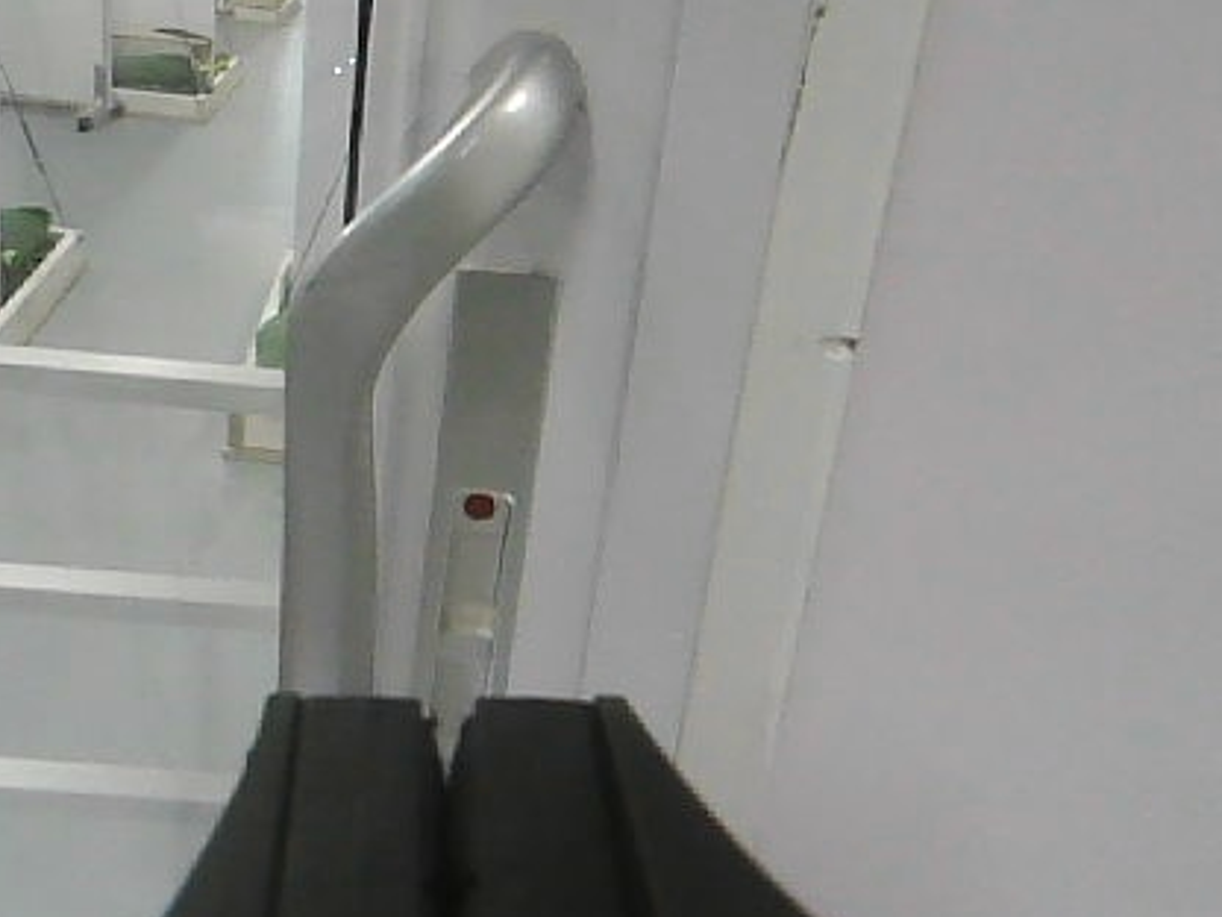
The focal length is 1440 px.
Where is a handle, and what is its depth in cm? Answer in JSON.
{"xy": [477, 171], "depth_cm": 31.5}
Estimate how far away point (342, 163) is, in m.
0.438
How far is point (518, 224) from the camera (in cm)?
36.9
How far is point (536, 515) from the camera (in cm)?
40.3
